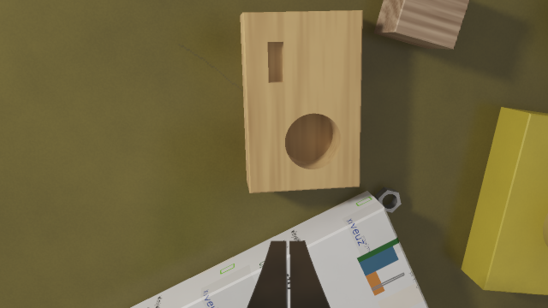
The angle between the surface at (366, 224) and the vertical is 89 degrees.
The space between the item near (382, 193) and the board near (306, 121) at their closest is 1.7 cm.
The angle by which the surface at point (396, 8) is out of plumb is 1 degree.
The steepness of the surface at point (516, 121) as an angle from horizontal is 90 degrees.
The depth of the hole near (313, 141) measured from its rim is 1.4 cm.
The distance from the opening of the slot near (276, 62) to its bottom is 0.4 cm.
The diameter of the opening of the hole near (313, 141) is 2.3 cm.
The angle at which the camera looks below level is 75 degrees.
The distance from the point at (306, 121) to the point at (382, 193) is 4.8 cm.
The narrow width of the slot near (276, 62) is 0.6 cm.
